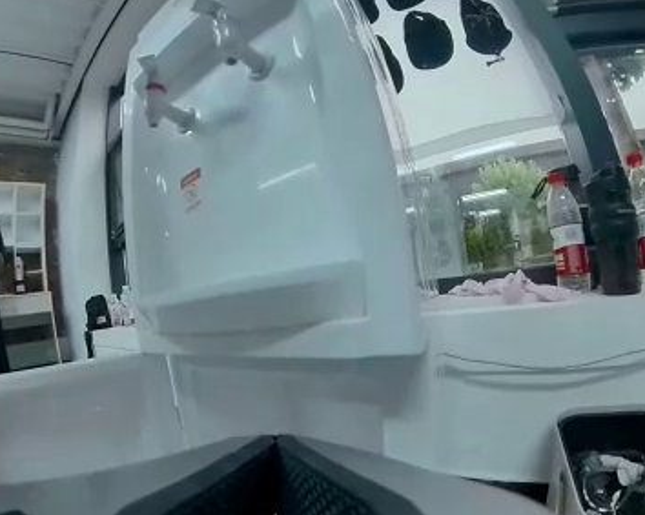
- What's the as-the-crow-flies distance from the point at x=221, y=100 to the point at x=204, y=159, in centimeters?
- ~6.3 cm
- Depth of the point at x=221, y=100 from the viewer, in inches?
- I'd estimate 10.1 in.
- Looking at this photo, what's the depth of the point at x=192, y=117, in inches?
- About 10.8 in from the camera.
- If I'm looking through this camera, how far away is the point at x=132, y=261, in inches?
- About 10.5 in.
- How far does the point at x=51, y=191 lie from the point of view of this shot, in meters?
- Maybe 2.154 m.
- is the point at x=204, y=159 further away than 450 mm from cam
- No.
